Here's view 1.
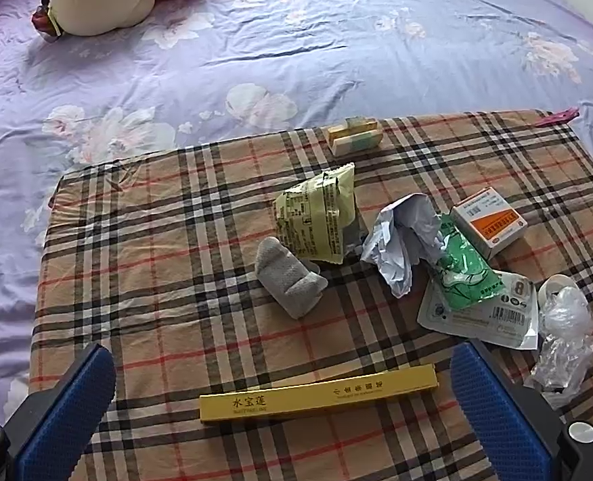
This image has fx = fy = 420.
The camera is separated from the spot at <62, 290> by 30.2 cm.
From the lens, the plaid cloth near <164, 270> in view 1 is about 31.3 cm away.
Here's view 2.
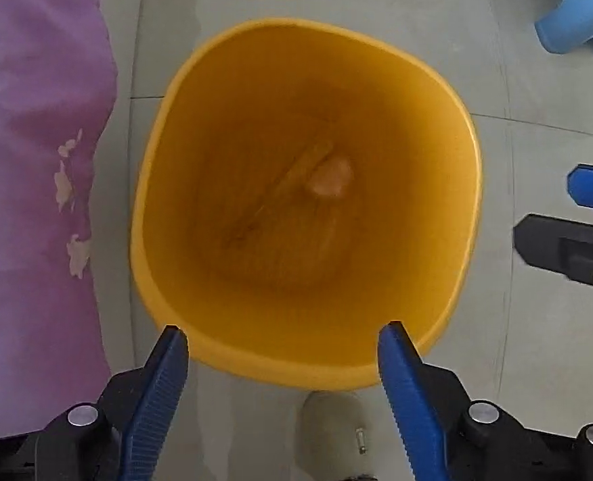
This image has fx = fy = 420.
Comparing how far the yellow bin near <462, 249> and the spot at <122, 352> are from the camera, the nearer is the yellow bin near <462, 249>.
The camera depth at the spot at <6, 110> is 14.9 cm.
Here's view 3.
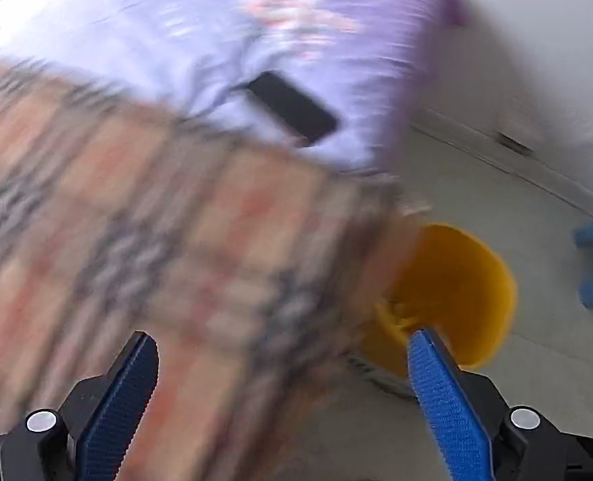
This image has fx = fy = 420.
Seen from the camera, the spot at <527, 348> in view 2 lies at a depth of 70.2 cm.
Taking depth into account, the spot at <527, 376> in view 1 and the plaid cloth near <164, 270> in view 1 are 28.7 cm apart.
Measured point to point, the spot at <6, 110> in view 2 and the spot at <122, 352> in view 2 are 44.7 cm apart.
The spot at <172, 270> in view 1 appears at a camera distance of 31.3 cm.
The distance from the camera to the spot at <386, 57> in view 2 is 24.4 cm.
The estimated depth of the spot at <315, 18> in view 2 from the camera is 59.9 cm.
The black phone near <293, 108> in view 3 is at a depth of 56.7 cm.
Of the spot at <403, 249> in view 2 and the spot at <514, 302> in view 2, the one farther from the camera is the spot at <514, 302> in view 2.
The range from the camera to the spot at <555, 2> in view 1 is 108.0 cm.
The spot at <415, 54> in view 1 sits 88.9 cm from the camera.
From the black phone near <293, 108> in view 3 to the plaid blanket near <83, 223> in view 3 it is 43.2 cm.
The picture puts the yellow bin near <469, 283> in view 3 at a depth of 68.3 cm.
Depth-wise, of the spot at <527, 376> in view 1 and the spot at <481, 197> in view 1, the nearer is the spot at <527, 376> in view 1.
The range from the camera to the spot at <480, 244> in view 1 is 30.6 cm.
